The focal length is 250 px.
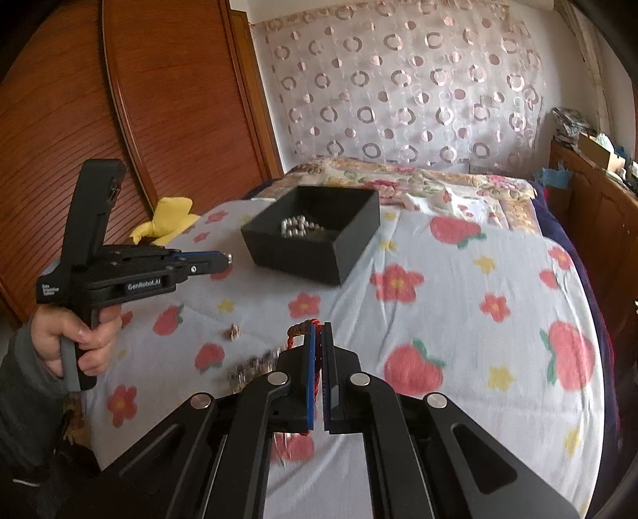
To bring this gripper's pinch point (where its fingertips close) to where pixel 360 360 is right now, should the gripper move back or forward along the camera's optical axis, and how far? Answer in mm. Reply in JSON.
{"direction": "forward", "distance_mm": 57}

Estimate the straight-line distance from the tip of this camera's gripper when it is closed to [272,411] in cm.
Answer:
6.4

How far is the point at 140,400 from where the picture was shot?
175mm

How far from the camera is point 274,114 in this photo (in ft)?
6.404

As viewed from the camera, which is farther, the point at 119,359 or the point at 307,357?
the point at 119,359

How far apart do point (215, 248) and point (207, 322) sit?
0.156 m

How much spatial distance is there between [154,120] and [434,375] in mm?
1087

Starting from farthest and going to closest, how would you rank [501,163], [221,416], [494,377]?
[501,163], [494,377], [221,416]

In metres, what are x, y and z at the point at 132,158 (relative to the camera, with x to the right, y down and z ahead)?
(-0.661, -0.392, 0.621)

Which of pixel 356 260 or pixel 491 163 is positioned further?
pixel 491 163

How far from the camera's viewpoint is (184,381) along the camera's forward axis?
0.191 meters

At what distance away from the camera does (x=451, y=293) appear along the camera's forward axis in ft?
0.715

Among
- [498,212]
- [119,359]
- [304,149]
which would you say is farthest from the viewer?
[304,149]

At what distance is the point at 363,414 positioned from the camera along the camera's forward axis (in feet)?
0.217

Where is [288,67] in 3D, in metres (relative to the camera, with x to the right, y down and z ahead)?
(-0.251, -1.731, 1.580)

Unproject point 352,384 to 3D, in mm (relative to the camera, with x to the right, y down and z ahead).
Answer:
(12, 38, 75)

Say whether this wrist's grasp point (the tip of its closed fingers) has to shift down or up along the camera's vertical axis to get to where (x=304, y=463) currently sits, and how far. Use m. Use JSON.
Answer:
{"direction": "down", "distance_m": 0.096}

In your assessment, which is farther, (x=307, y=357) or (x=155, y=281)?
(x=155, y=281)

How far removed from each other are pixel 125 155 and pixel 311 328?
0.962m

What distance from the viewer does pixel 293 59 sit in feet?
4.965

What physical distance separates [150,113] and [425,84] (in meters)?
1.761

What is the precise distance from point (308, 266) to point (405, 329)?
0.116 m

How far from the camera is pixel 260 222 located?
11.87 inches

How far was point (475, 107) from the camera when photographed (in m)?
1.245

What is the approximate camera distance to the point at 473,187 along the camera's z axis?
0.953 m

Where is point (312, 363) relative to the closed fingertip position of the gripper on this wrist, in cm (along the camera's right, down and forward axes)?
(-0.3, 0.0, -4.0)

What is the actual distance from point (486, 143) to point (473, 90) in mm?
434
